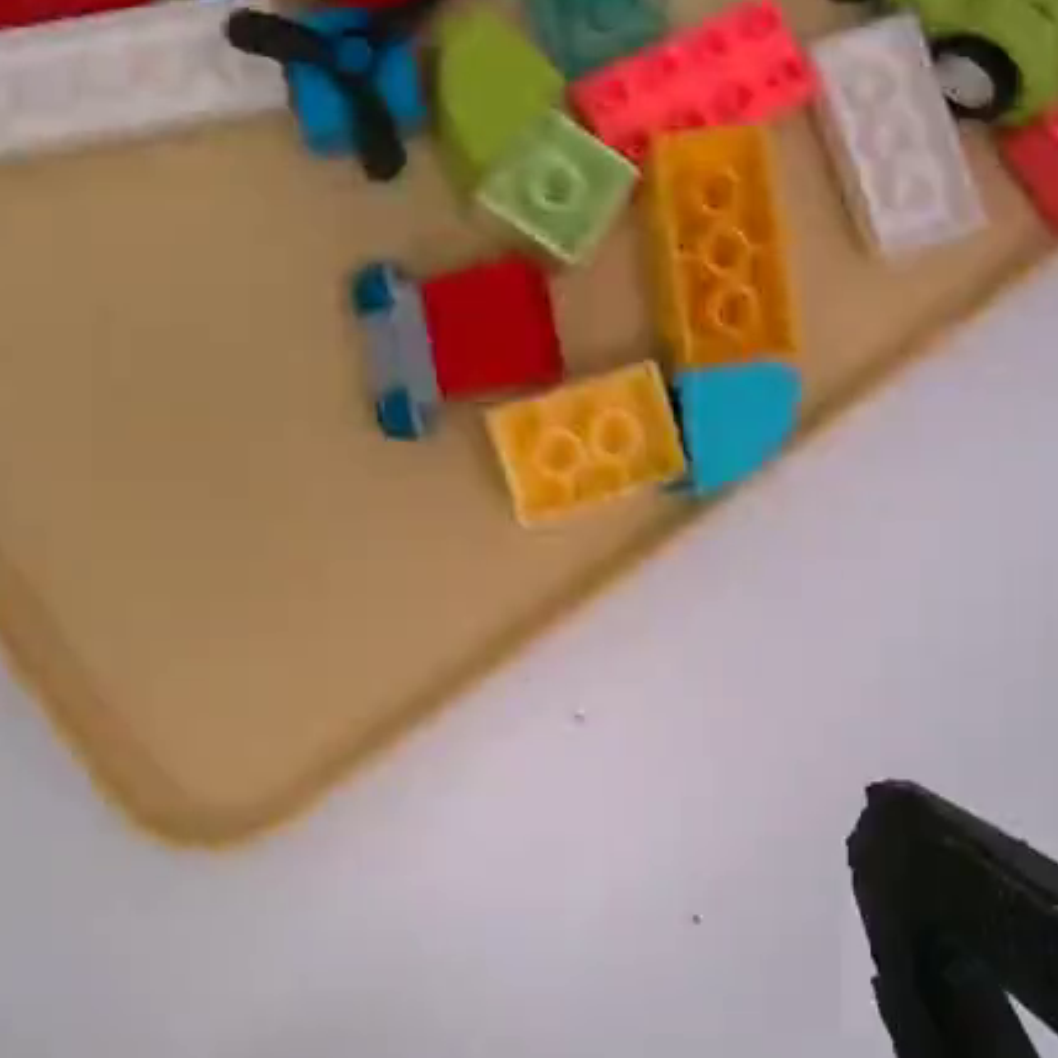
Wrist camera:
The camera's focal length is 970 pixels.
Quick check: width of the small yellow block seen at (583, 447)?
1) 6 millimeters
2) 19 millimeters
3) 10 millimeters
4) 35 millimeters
4
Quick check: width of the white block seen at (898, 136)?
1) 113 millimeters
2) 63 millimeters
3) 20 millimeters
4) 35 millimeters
4
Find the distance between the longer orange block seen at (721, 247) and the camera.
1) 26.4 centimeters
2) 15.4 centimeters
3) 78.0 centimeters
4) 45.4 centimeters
1
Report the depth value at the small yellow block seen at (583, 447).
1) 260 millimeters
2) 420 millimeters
1
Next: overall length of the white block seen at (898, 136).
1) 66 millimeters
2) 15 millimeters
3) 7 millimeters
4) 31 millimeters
1
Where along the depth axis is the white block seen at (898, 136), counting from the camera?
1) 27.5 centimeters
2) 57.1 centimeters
1
